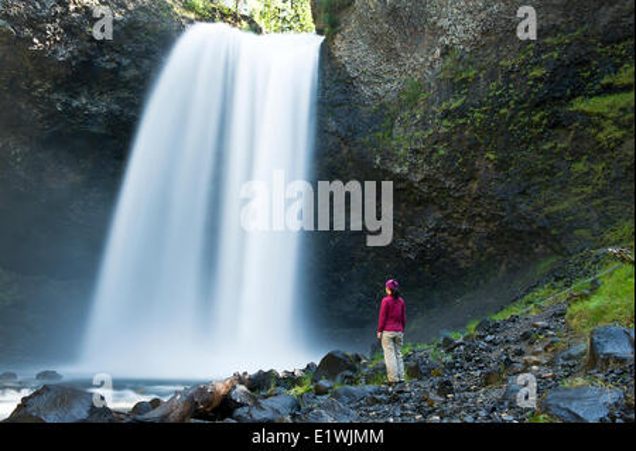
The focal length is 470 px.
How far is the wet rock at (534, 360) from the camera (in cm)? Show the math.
Edge pixels: (522, 358), (543, 362)
True size ≈ 26.7 cm
Apparent size = √((543 − 522)² + (362 − 358)²) = 21 px
Depth = focal length × true size ÷ apparent size = 470 × 26.7 ÷ 21 = 597.6 cm
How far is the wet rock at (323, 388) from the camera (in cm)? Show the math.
Edge pixels: (313, 387), (333, 387)
True size ≈ 31.6 cm
Apparent size = 333 − 313 = 20 px
Depth = focal length × true size ÷ apparent size = 470 × 31.6 ÷ 20 = 742.6 cm
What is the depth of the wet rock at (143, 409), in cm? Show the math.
Edge pixels: (130, 413), (150, 403)
True size ≈ 32.9 cm
Apparent size = √((150 − 130)² + (413 − 403)²) = 22 px
Depth = focal length × true size ÷ apparent size = 470 × 32.9 ÷ 22 = 702.9 cm
